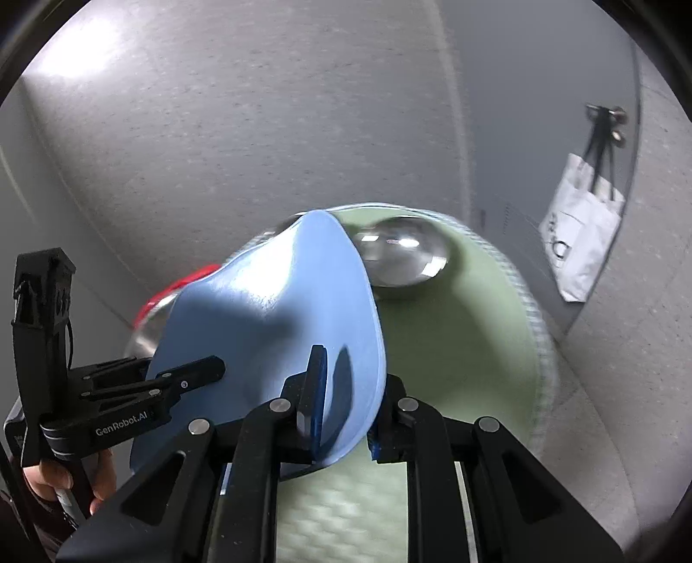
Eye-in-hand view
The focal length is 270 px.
The z-distance from the camera to the spot at pixel (511,325) is 8.6 in.
From the viewpoint of this photo, the spot at pixel (373,423) is 3.0 in away.
Of the pair the spot at pixel (412,180) and the spot at pixel (418,434), the one farther out is the spot at pixel (412,180).
Along the camera's viewing axis, the spot at pixel (359,116) is 33.6 in out.
Looking at the spot at pixel (165,130) and the spot at pixel (357,166), what sits nearer the lens is the spot at pixel (165,130).
